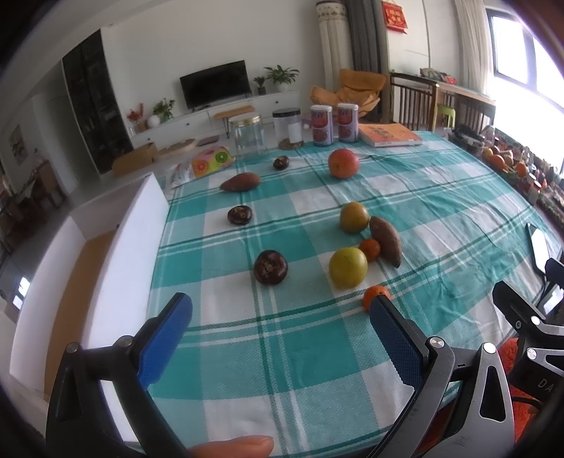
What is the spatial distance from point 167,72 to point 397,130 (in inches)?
114.90

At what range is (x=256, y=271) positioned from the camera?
0.283 m

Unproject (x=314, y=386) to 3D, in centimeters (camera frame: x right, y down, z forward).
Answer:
(3.7, 16.1, 18.6)

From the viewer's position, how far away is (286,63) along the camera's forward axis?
2244mm

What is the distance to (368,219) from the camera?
318mm

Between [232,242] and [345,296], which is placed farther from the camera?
[232,242]

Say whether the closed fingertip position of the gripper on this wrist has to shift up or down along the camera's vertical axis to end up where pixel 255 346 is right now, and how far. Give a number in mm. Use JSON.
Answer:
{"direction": "down", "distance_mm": 98}

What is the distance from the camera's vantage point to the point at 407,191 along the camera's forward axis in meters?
0.403

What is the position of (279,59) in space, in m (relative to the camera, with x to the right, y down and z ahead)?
(0.005, -2.287, 2.189)

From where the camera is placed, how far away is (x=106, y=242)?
1.341 ft

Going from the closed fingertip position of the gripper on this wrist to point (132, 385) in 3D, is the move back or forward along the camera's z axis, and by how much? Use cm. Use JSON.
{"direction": "back", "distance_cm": 8.7}

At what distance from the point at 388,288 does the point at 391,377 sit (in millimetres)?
118

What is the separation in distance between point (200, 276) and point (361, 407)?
282 mm

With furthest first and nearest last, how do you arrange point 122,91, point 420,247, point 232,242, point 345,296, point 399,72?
point 122,91
point 399,72
point 232,242
point 420,247
point 345,296

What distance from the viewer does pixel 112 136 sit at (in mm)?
2211

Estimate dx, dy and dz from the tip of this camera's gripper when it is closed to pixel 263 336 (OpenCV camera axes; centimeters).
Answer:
(-1.9, 8.8, 10.6)

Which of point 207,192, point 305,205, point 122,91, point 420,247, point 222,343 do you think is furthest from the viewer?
point 122,91

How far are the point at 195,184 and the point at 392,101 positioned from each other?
247.2 cm

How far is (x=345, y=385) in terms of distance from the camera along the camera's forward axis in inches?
7.07

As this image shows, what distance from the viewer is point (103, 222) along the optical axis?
1.328ft

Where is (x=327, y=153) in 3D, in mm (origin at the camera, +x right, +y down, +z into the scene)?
(136, -224, 572)

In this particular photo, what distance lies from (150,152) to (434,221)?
2931 mm

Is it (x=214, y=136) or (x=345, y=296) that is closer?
(x=345, y=296)

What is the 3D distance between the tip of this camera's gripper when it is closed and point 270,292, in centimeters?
15.7

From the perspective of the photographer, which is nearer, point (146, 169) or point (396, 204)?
point (396, 204)

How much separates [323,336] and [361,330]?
1.77 inches

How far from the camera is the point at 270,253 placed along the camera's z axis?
292mm
